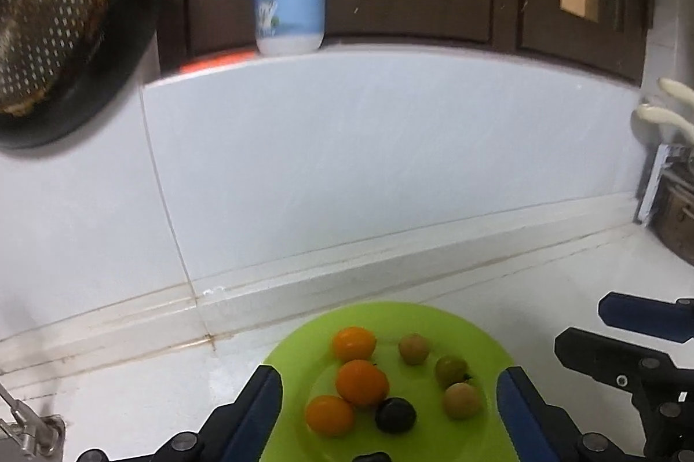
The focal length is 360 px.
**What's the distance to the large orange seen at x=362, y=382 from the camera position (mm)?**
251 mm

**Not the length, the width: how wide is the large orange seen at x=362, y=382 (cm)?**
4.0 cm

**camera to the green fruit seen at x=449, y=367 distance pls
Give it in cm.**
27.6 cm

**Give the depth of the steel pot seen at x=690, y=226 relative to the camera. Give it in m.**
0.430 m

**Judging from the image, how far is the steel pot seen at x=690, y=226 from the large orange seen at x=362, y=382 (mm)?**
575 mm

